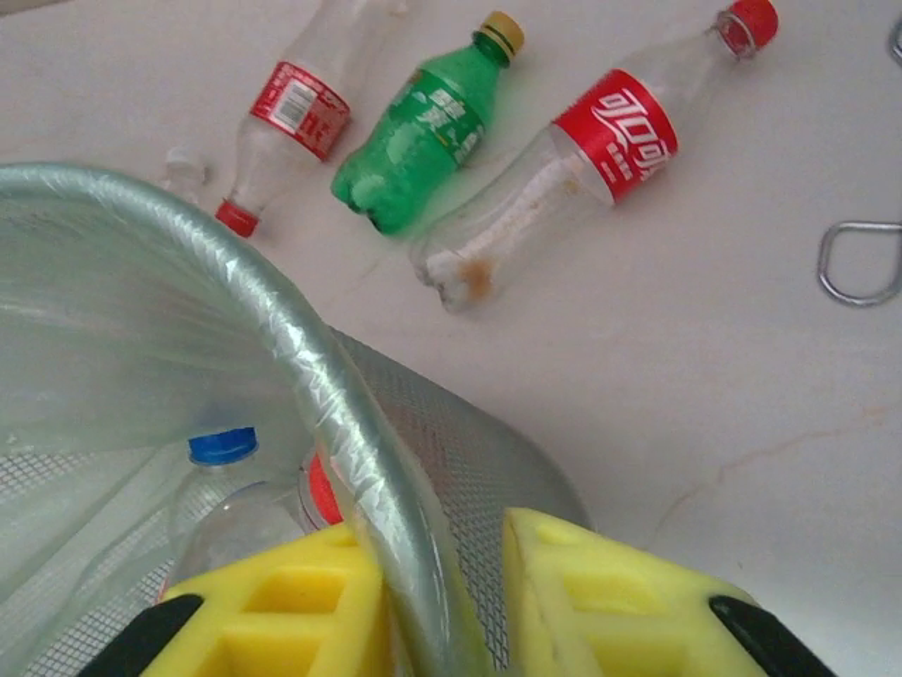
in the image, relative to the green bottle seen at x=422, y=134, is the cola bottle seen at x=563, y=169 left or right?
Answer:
right
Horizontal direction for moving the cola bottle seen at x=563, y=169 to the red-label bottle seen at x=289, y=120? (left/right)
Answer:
left
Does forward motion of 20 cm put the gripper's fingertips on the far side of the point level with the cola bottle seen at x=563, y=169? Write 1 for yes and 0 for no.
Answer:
0
